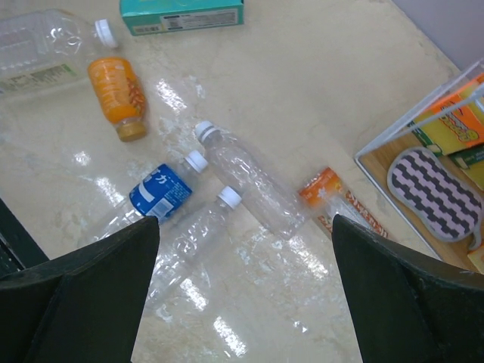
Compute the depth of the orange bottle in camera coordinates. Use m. Roughly 0.422 m
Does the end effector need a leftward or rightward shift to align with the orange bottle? Left
